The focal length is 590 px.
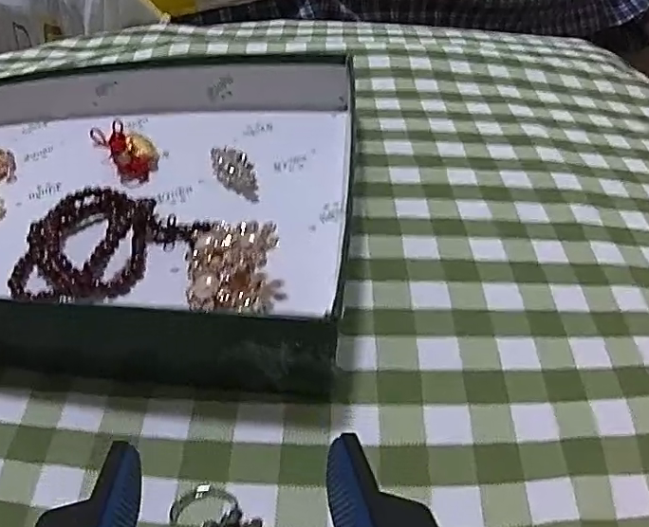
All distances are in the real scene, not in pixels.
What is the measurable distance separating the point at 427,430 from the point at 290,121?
0.682 ft

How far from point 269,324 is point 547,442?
0.306 ft

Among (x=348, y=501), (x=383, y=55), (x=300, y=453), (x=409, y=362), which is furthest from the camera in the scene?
(x=383, y=55)

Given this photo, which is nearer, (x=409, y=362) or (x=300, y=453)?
(x=300, y=453)

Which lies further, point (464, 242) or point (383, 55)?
point (383, 55)

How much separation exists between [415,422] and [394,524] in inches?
3.37

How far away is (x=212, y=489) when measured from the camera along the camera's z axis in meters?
0.15

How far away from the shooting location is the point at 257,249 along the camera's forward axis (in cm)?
20.3

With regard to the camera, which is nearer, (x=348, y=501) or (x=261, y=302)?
(x=348, y=501)

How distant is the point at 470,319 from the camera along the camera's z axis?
206 mm

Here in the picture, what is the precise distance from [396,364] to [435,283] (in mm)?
45

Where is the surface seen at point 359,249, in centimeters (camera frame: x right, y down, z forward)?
(1.4, -0.6, 23.6)

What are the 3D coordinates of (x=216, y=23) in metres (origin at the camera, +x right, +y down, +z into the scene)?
(-0.112, -0.272, 0.607)

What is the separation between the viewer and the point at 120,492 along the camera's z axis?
0.314 feet

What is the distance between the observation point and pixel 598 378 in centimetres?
18.4

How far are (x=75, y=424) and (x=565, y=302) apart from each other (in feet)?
0.60

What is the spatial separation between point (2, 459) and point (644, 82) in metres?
0.49

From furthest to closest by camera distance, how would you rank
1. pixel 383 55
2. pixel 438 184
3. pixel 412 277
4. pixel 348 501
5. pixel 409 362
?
pixel 383 55 → pixel 438 184 → pixel 412 277 → pixel 409 362 → pixel 348 501

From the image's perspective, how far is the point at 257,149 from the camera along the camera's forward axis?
0.30 m

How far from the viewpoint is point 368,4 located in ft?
2.38

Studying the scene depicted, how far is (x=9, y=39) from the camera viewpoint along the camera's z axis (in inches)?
35.19

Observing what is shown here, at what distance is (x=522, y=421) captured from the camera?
172mm

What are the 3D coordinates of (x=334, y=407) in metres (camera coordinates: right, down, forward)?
(0.004, 0.044, 0.176)
